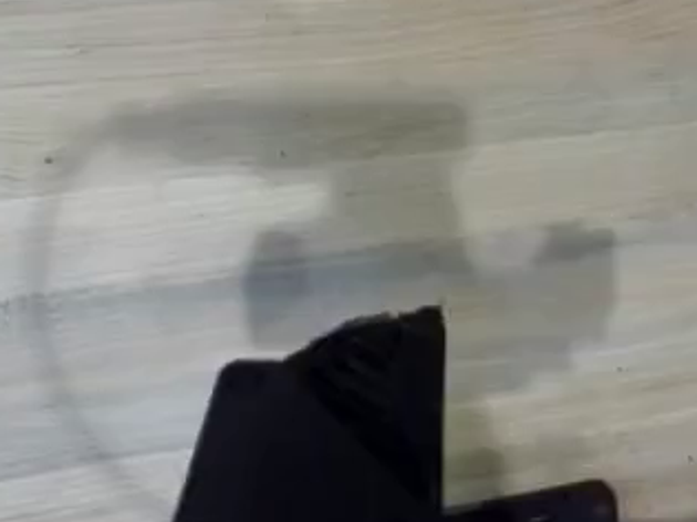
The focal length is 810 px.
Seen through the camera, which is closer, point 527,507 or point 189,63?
point 189,63

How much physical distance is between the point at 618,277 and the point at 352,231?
5.94 inches

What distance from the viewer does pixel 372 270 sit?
42.7 centimetres

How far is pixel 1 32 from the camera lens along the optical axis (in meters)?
0.402

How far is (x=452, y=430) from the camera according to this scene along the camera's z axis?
0.440m

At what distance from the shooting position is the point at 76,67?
0.406 meters

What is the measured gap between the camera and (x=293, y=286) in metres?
0.425

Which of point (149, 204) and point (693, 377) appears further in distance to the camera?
point (693, 377)

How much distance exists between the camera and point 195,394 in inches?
16.83

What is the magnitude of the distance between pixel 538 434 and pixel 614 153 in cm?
16.2

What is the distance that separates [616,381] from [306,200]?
0.201m

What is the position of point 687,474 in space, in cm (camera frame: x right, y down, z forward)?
(19.9, 12.6, 45.4)

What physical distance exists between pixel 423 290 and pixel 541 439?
11.0 cm

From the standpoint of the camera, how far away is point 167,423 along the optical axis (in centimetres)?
42.9

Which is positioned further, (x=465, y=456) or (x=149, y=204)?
(x=465, y=456)

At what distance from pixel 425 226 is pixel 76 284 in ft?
0.582

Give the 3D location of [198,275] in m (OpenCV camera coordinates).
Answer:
(-0.075, 0.007, 0.421)

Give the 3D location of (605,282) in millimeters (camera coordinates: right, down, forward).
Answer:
(143, 12, 437)

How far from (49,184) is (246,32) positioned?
0.397ft

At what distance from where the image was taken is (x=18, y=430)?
424 mm

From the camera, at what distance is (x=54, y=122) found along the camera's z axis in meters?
0.408
